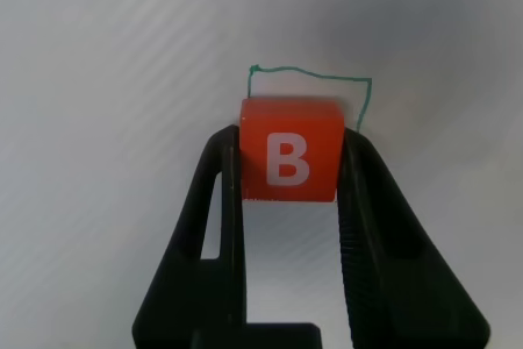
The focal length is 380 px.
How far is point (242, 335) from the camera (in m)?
0.062
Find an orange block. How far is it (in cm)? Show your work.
Pixel: (292, 127)
Endpoints: (292, 98), (292, 200)
Span in pixels = 200 - 98 = 102 px
Actual span ≈ 3.2 cm
Depth = focal length * actual span / span in pixels = 380 * 3.2 / 102 = 11.9 cm
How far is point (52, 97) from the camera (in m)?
0.127
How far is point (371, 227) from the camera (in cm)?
8.4
